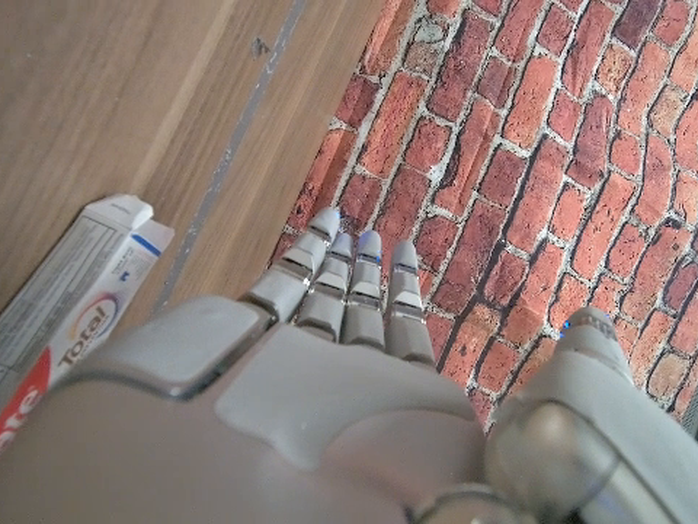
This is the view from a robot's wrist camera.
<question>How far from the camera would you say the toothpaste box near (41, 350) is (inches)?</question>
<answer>about 6 inches</answer>
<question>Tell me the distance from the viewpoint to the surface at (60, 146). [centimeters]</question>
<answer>about 16 centimeters</answer>
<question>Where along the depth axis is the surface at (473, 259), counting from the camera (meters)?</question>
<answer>about 0.53 meters</answer>
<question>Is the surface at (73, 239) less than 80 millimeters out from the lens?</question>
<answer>no</answer>
